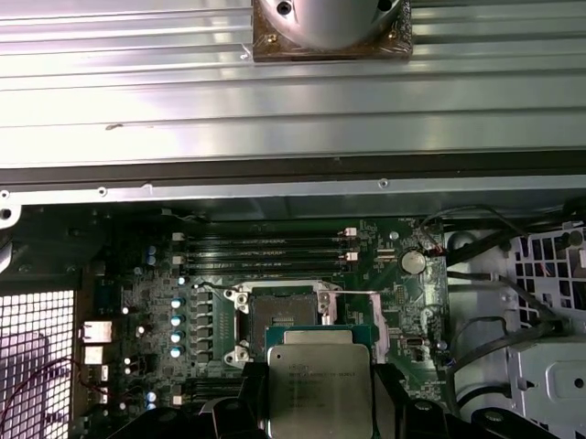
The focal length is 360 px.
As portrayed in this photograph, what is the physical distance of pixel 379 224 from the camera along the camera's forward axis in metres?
0.320

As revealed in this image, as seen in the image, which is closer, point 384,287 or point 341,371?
point 341,371

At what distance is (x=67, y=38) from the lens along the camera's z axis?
1.233 feet

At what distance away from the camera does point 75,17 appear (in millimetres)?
379

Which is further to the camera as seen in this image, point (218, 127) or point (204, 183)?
point (218, 127)

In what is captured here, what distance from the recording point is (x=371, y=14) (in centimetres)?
32.5

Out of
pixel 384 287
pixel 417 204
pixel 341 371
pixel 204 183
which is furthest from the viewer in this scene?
pixel 384 287

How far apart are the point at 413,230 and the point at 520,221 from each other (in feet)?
0.288

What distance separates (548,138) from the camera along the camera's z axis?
34.0 centimetres

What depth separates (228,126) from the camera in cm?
35.5

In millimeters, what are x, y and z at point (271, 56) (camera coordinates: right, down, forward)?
(-21, -165, 354)

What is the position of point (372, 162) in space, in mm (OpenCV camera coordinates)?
(38, -30, 174)

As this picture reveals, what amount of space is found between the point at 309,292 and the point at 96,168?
195 mm

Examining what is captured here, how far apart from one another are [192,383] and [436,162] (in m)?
0.263

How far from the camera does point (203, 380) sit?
1.011 ft

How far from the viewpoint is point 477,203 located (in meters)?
0.276

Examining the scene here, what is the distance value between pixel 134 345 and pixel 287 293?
141 millimetres
